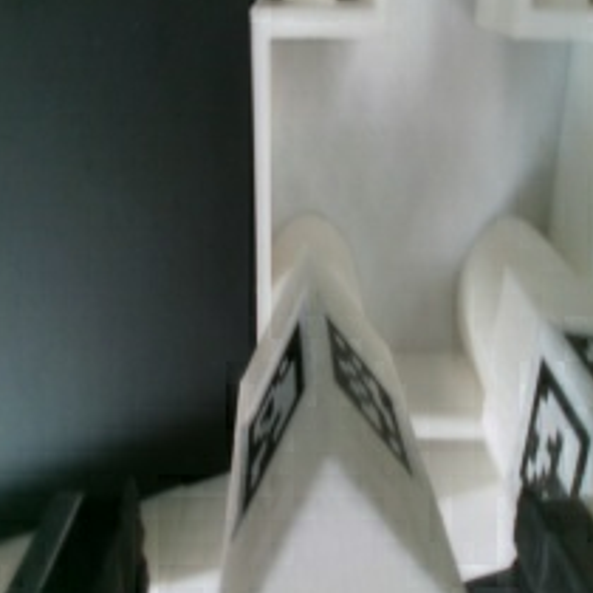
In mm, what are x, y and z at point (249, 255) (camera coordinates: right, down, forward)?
(-16, -8, 154)

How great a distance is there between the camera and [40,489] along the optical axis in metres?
0.173

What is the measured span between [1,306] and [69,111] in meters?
0.048

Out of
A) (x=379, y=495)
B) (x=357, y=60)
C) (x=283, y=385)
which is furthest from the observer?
(x=357, y=60)

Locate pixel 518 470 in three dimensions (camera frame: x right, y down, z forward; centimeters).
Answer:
(6.0, 2.7, 12.2)

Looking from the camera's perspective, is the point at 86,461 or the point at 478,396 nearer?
the point at 478,396

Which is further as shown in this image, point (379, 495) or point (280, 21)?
point (280, 21)

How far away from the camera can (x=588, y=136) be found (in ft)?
0.450

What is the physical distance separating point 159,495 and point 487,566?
0.391 feet

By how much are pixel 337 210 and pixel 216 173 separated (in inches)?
1.61

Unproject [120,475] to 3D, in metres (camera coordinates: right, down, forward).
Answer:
(-0.068, 0.039, 0.172)

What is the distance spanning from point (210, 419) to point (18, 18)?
9.6 centimetres

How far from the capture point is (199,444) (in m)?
0.170

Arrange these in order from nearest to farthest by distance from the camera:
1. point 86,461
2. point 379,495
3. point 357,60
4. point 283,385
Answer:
point 379,495 → point 283,385 → point 357,60 → point 86,461

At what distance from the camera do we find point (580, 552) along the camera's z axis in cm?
7.0

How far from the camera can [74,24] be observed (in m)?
0.136

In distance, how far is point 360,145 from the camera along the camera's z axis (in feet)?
0.476

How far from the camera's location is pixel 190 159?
0.479 feet

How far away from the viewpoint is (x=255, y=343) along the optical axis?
0.161m

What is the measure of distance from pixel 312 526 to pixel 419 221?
0.100m

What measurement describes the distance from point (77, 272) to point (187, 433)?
5.0 centimetres

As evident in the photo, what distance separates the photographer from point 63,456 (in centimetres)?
17.0
